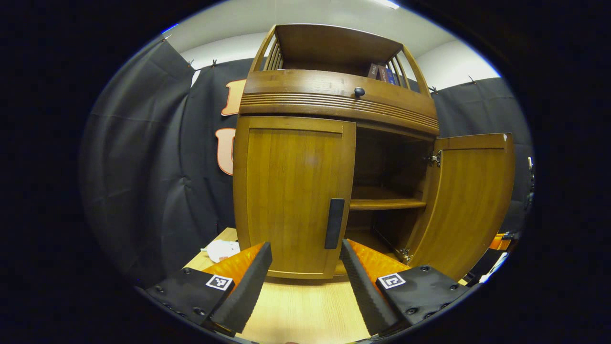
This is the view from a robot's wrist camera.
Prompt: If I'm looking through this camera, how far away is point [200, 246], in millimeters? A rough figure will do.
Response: 436 millimetres

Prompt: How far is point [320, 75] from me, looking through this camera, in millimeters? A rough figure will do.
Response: 174 millimetres

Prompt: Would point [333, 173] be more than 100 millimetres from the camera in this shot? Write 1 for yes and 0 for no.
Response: 1

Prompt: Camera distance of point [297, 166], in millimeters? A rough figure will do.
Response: 189 millimetres

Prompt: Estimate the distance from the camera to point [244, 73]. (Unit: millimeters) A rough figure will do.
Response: 454 millimetres

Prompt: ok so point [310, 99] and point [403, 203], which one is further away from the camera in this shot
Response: Point [403, 203]

